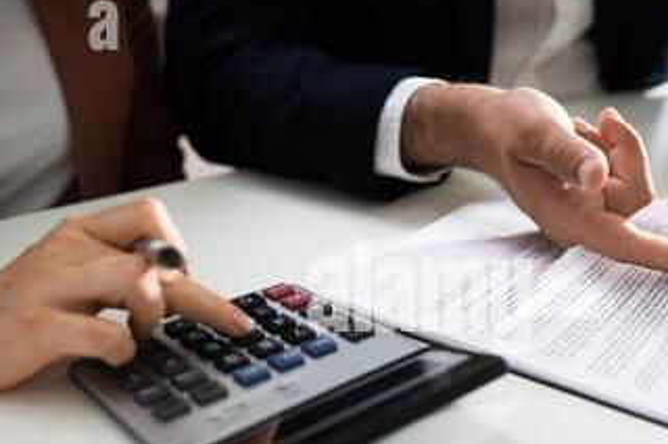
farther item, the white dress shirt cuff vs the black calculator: The white dress shirt cuff
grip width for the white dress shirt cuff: 6.3 centimeters
